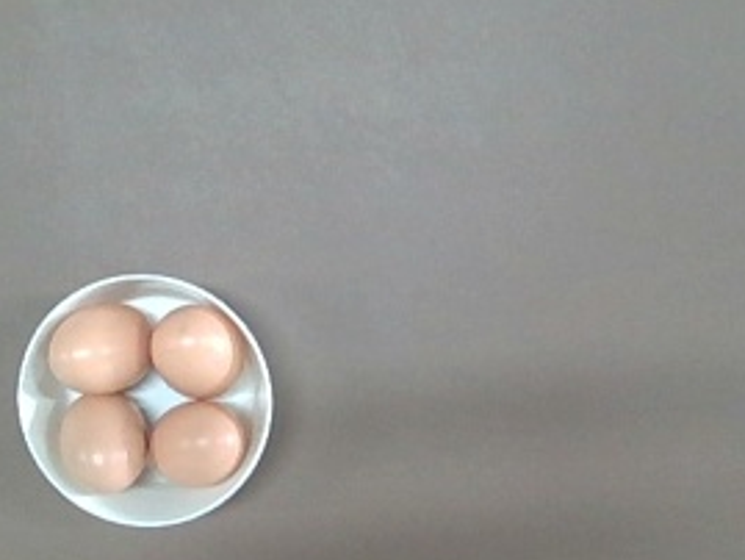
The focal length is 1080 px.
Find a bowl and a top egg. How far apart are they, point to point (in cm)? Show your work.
Bowl: pixel (153, 500), depth ~ 52.2 cm
Top egg: pixel (195, 347), depth ~ 49.5 cm
Difference in the image plane ~ 7.7 cm
Depth difference = 52.2 - 49.5 = 2.7 cm
Distance = sqrt(difference in the image plane**2 + depth difference**2) = sqrt(7.7**2 + 2.7**2) = 8.2 cm
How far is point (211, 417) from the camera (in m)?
0.505
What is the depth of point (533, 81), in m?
0.525
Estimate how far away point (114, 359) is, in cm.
49.7
